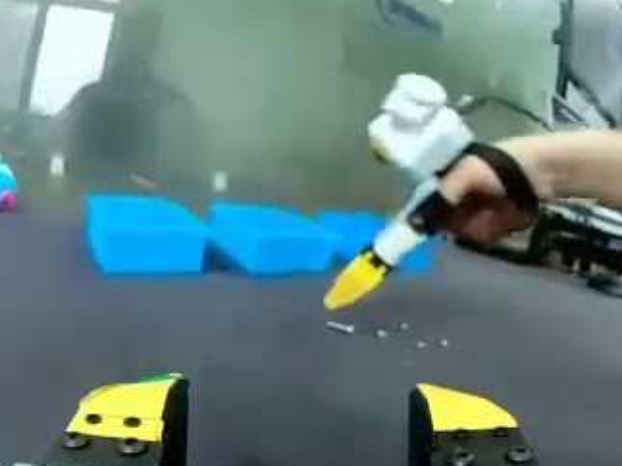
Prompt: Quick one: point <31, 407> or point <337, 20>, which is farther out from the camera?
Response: Point <337, 20>.

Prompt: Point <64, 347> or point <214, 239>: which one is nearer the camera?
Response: Point <64, 347>.

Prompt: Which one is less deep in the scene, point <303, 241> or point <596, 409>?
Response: Point <596, 409>.

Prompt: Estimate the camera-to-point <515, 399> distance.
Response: 25.7cm.

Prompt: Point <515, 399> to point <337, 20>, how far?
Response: 76.5cm.

